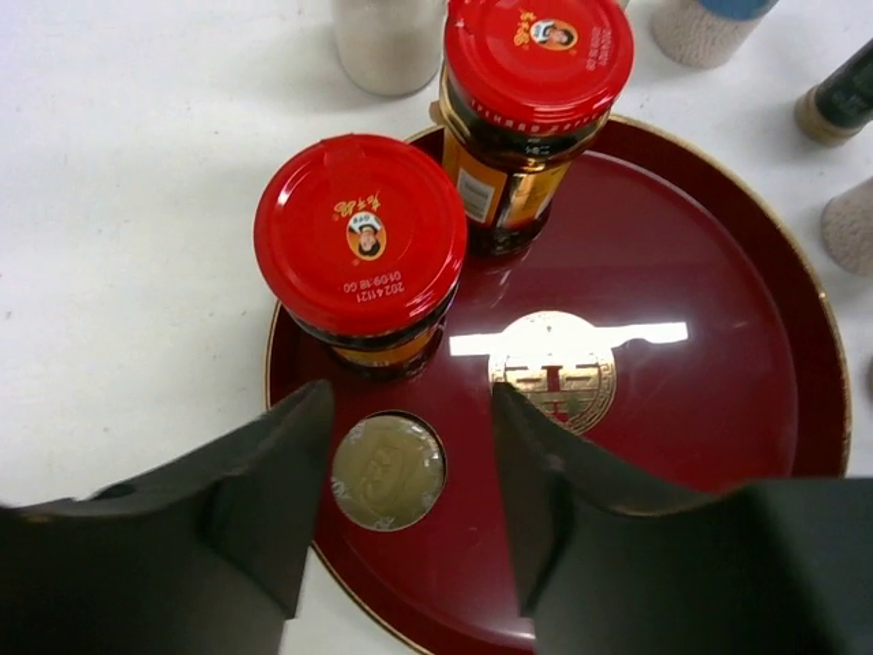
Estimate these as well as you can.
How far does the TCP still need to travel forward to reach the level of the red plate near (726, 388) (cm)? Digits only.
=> 8.3
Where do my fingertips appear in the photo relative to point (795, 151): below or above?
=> below
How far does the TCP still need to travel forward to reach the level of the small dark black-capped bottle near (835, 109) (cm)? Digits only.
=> 22.1
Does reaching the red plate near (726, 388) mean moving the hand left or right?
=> right
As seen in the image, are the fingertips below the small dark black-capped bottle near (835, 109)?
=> yes
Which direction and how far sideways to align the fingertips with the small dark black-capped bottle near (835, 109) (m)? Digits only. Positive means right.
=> +0.249
